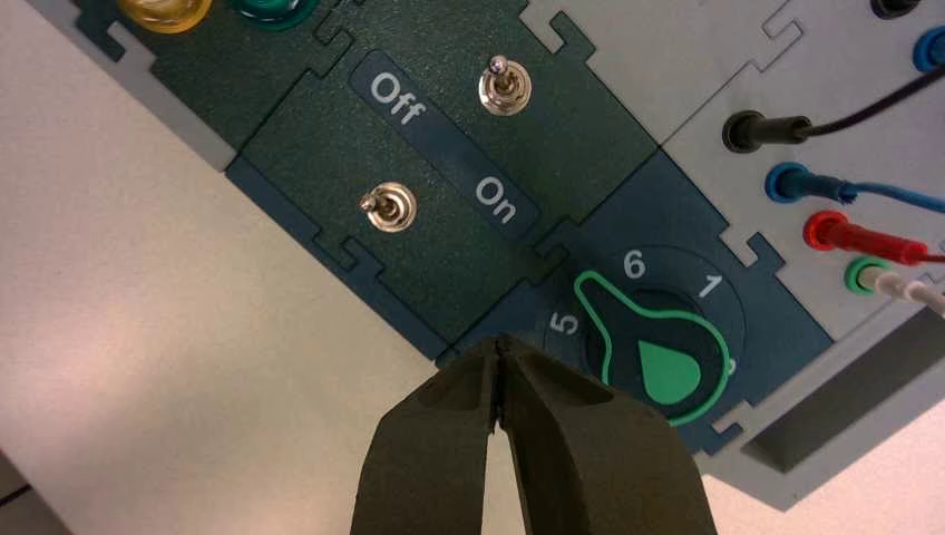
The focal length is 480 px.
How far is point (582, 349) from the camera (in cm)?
17.3
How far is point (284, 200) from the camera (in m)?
0.162
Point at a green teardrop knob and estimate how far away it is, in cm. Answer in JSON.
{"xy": [659, 359], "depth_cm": 15.2}
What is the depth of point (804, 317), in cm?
16.8
